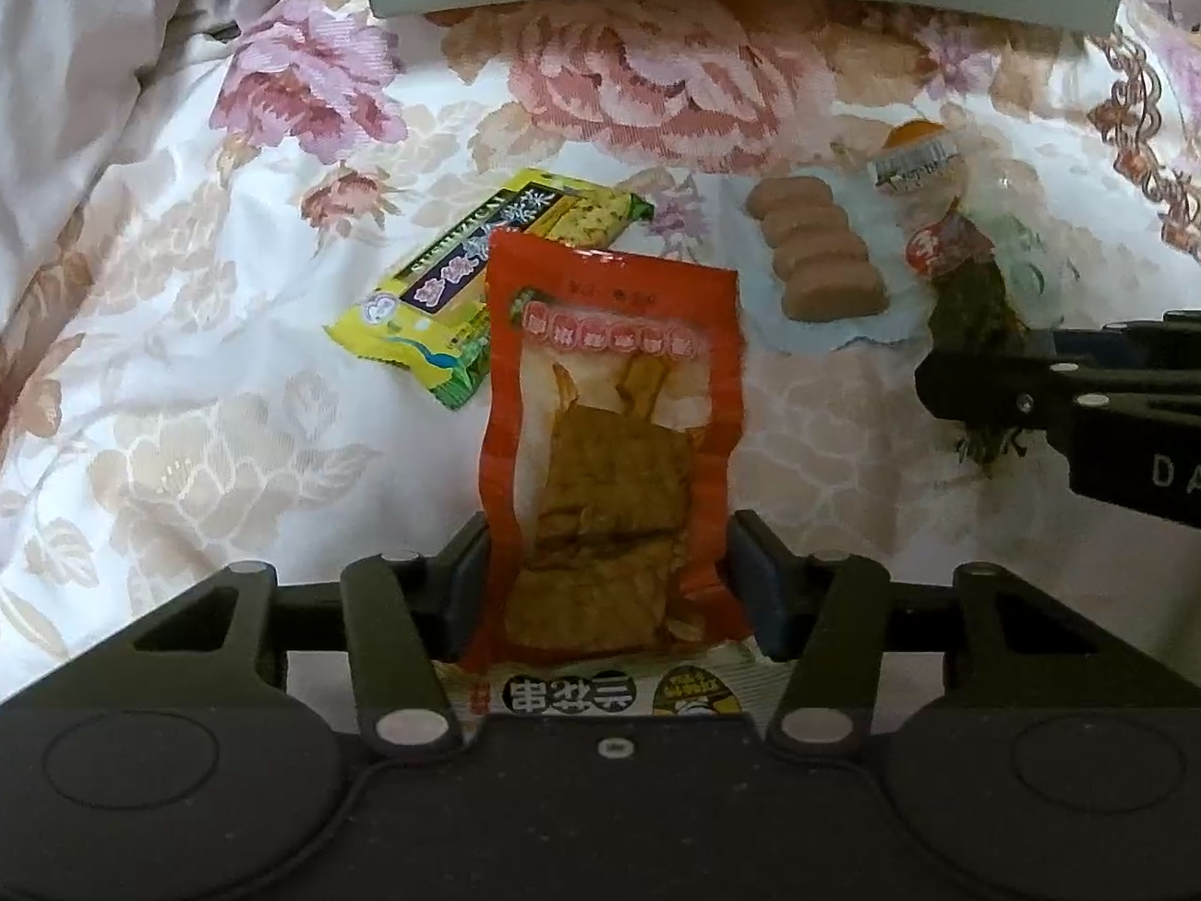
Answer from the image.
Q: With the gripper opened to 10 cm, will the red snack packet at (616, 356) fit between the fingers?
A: yes
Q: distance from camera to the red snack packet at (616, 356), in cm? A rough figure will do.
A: 18 cm
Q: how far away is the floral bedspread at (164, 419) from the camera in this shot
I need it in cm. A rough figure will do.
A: 17 cm
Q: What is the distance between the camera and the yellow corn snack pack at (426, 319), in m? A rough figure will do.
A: 0.20 m
